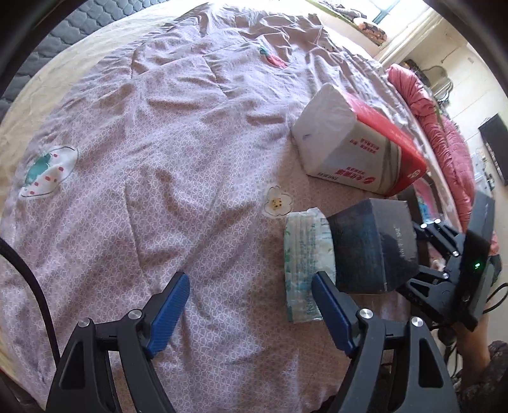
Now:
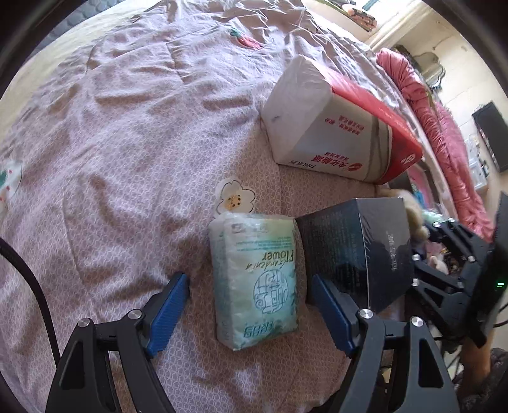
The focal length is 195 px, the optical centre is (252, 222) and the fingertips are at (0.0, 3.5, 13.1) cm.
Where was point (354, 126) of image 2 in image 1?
[371, 146]
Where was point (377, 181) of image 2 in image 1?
[387, 193]
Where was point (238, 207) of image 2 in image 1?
[280, 208]
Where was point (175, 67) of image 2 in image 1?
[217, 81]
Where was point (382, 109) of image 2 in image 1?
[393, 131]
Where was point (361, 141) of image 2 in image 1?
[376, 158]
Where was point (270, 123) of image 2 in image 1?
[301, 140]
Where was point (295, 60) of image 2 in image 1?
[324, 88]
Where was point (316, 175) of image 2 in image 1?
[338, 186]
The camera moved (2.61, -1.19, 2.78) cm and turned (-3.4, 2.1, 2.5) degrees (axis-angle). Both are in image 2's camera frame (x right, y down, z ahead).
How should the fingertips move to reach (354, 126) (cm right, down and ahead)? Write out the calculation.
Same point in image 1: (371, 146)
Lens distortion: too large to triangulate
Depth: about 12.0 cm
Right of the camera: about 7.7 cm
Down from the camera: about -7.2 cm
From the fingertips = (right, down, depth) - fingertips = (7.7, -7.2, 12.0) - (0.0, 3.5, 13.1) = (7.7, -10.7, -1.1) cm
Would closing now pinch that exact spot? no
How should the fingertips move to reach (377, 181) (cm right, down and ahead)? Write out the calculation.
Same point in image 1: (387, 193)
Lens distortion: too large to triangulate
Depth: about 20.8 cm
Right of the camera: about 15.9 cm
Down from the camera: about -5.2 cm
From the fingertips = (right, down, depth) - fingertips = (15.9, -5.2, 20.8) - (0.0, 3.5, 13.1) = (15.9, -8.7, 7.7) cm
Would closing now pinch that exact spot? no
